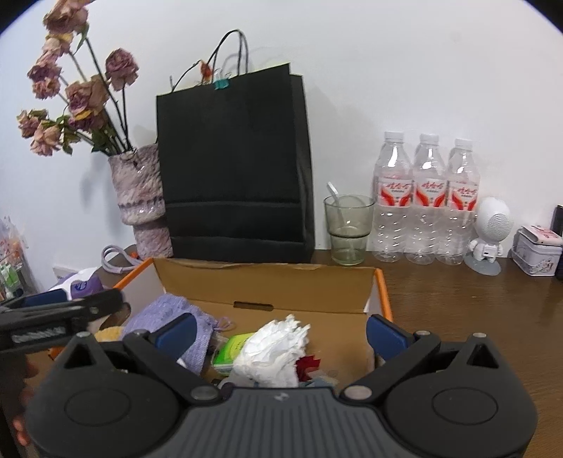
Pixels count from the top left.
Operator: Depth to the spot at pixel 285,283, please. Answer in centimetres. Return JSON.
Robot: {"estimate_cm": 33.4}
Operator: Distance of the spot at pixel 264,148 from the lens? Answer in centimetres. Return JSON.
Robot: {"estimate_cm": 35.3}
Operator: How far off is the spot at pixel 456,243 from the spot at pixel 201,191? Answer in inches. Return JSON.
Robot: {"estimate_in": 18.5}
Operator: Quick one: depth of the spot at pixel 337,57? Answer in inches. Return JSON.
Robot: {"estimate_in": 13.8}
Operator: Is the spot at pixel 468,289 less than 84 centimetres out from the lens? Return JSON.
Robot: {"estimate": true}
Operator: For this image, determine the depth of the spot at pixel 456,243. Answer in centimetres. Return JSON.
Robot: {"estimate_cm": 40.8}
